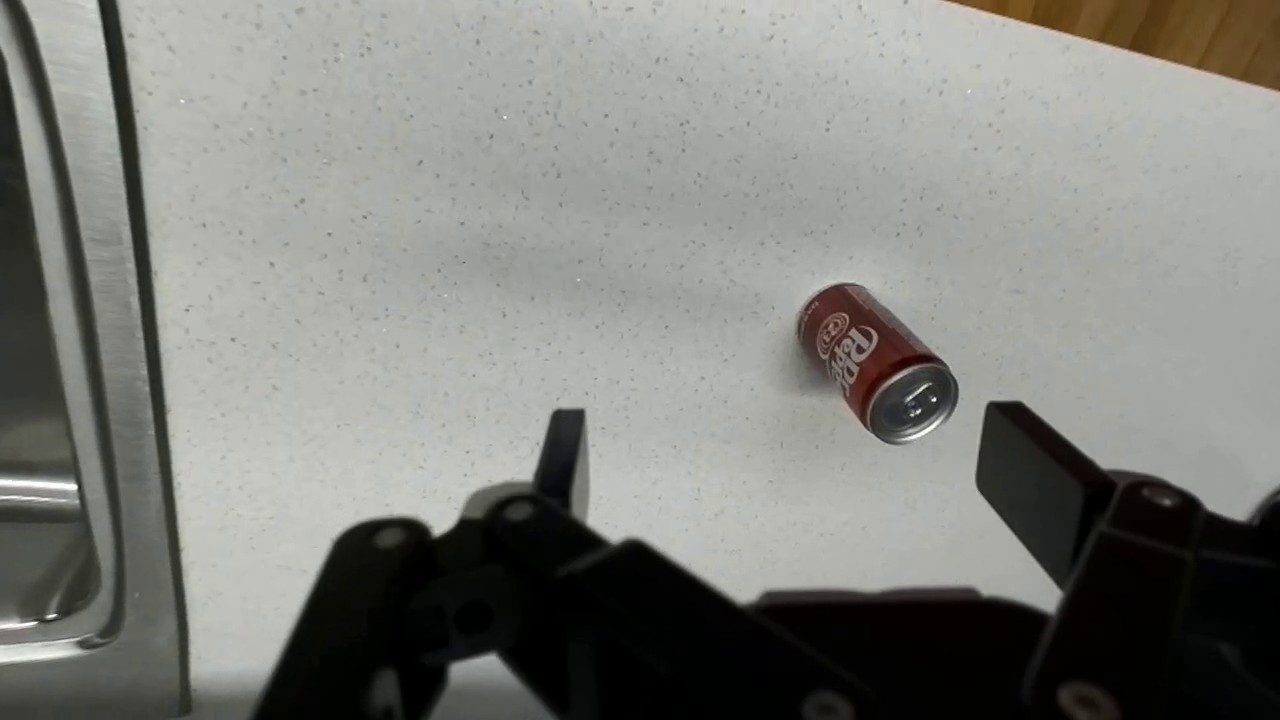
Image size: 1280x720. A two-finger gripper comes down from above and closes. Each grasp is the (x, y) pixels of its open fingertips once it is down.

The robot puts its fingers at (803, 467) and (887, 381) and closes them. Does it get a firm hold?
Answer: No

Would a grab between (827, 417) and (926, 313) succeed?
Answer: Yes

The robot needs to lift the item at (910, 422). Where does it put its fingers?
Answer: [[836, 417], [939, 334]]

